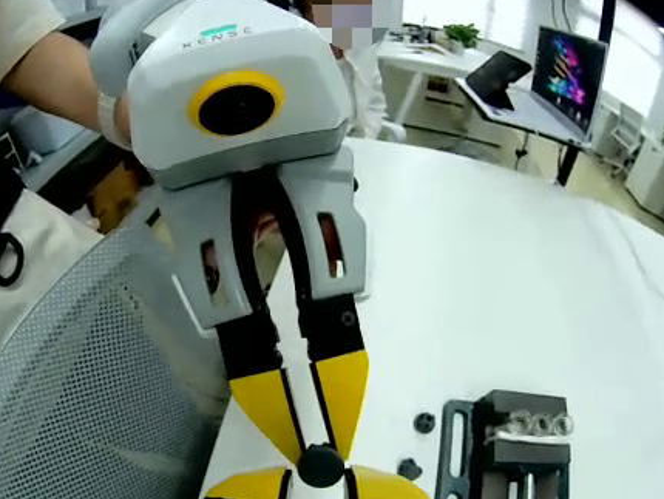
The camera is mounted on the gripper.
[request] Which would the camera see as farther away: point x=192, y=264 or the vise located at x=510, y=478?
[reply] The vise located at x=510, y=478.
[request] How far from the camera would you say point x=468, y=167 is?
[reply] 578 mm.
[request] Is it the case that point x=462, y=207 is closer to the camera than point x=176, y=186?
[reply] No.
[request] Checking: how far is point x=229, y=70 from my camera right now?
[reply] 74 mm.
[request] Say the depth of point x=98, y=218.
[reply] 1212 mm.
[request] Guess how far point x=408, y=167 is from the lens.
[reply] 552 mm.
